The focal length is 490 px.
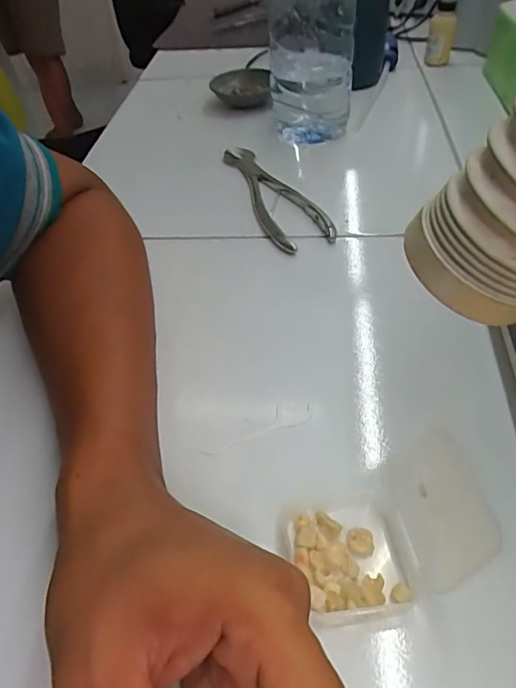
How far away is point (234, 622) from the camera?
156mm

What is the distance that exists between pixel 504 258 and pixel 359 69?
20.86 inches

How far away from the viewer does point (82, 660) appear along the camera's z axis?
0.501ft

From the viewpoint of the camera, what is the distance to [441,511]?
21.1 cm

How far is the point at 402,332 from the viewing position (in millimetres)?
489

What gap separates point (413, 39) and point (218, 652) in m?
0.847

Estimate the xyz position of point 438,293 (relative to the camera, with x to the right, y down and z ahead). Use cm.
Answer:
(7.3, -2.0, 19.9)

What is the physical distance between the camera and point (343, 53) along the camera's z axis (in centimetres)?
50.7

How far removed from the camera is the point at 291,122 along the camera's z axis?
557mm

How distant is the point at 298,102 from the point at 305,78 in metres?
0.031

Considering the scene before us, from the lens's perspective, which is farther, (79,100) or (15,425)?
(79,100)

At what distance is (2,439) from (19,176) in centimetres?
16.2

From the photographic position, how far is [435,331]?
0.470m

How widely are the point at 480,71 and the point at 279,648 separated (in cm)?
71.7

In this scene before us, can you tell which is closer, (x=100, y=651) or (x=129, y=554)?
(x=100, y=651)

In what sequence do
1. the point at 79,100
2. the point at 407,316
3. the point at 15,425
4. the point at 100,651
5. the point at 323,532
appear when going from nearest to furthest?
the point at 100,651 < the point at 323,532 < the point at 15,425 < the point at 407,316 < the point at 79,100

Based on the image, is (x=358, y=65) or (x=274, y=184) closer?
(x=274, y=184)

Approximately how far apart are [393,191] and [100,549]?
65.2 cm

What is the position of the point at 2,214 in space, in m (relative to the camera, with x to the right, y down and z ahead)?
(-0.147, -0.075, 0.286)

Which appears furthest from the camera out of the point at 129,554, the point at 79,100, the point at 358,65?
the point at 79,100

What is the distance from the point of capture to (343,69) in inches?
21.24

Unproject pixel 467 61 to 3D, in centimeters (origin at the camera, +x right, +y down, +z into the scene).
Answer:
(29.6, -39.9, 69.8)

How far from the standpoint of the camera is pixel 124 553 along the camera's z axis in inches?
6.91
